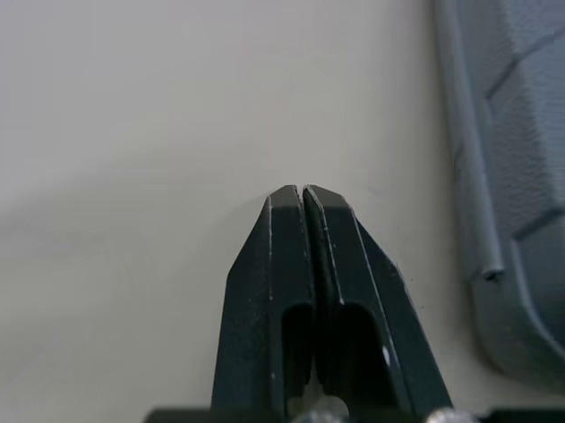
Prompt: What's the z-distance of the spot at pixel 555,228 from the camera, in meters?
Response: 0.064 meters

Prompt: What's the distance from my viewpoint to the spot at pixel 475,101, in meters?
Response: 0.099 meters

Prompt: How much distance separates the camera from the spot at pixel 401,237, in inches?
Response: 3.8 inches

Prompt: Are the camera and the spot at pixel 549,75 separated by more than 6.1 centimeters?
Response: yes

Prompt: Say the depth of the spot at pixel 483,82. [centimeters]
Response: 9.7 centimeters

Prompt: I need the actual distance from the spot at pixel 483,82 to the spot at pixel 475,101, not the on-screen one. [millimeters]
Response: 5 millimeters

